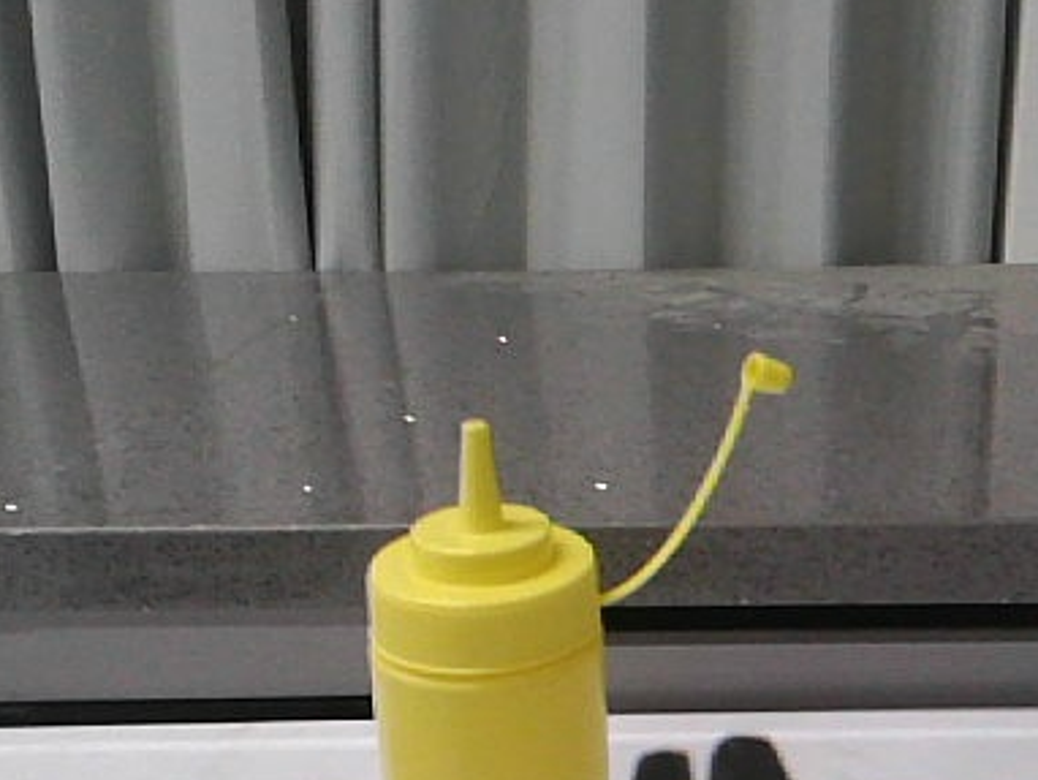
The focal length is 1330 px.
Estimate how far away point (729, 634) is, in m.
0.619
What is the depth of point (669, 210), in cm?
116.8
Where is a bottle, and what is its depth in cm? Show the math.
Location: (485, 621)
Opposite edges: (370, 617), (603, 714)
Apparent span = √((603 − 370)² + (714 − 617)²) = 252 px
Real span ≈ 6.9 cm
Depth = focal length × real span / apparent span = 1330 × 6.9 / 252 = 36.4 cm
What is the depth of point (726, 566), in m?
0.577
